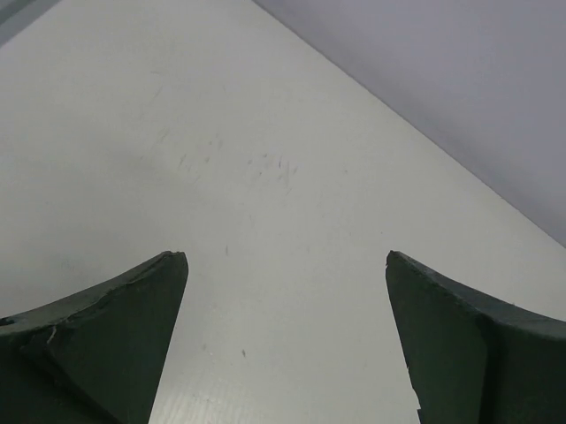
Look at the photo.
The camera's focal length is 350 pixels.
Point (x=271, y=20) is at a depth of 19.1 in.
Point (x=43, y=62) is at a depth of 11.8 in.
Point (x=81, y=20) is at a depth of 13.1 in.
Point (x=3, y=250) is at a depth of 9.3 in.
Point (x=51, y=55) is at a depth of 12.0 in.
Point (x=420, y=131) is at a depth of 23.4 in.
